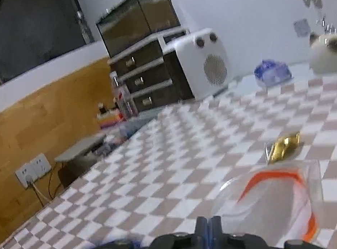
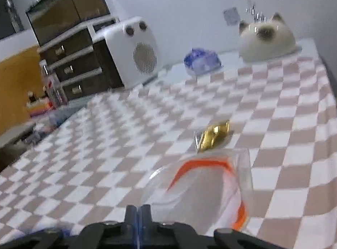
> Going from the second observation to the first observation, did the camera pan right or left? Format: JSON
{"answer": "left"}
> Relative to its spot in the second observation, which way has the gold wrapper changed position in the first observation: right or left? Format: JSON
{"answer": "right"}
